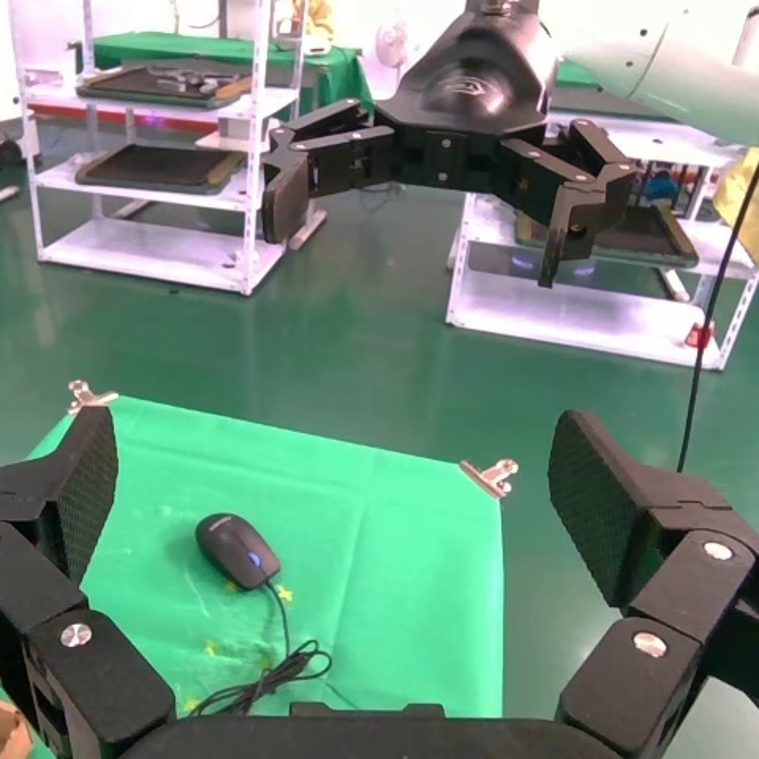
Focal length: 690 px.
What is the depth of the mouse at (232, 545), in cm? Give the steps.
True size ≈ 9.6 cm
Edges: (206, 518), (267, 580)
Size in the image = √((267 − 206)² + (580 − 518)²) = 87 px
Distance from the camera = focal length × true size / size in the image = 690 × 9.6 / 87 = 76.1 cm
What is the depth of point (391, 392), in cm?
204.2
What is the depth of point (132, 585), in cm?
73.3
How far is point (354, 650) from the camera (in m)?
0.678
